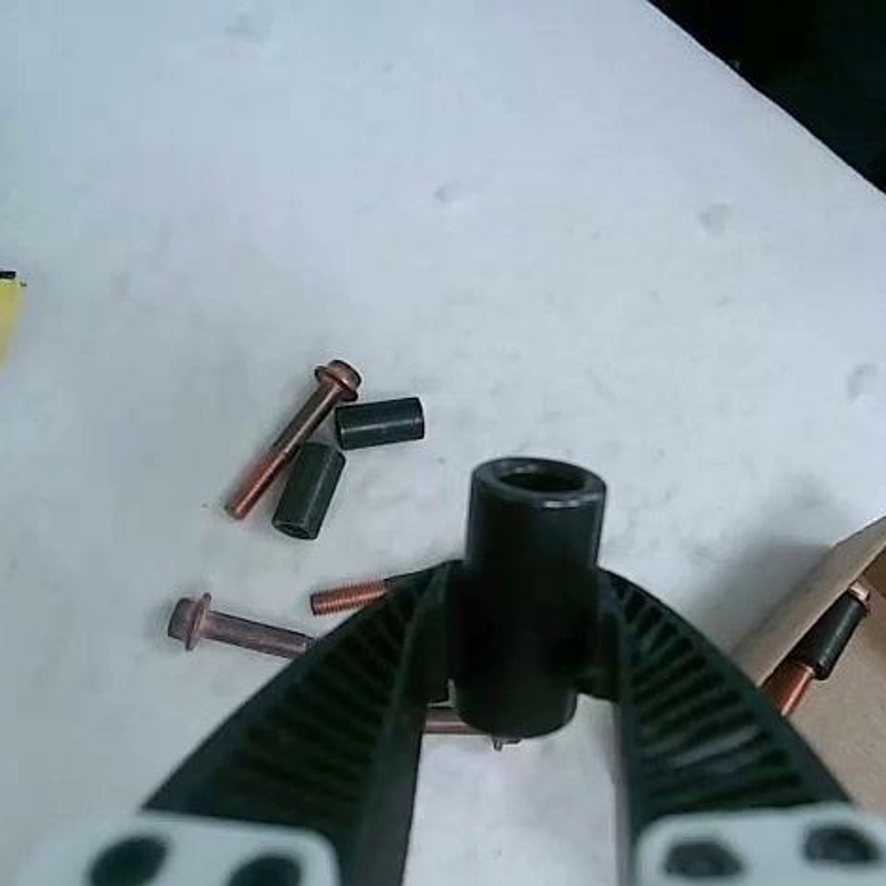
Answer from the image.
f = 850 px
the black sleeve width estimate ... 2.3 cm
the black sleeve tip-to-tip length ... 4.3 cm
the black sleeve camera distance ... 12.1 cm
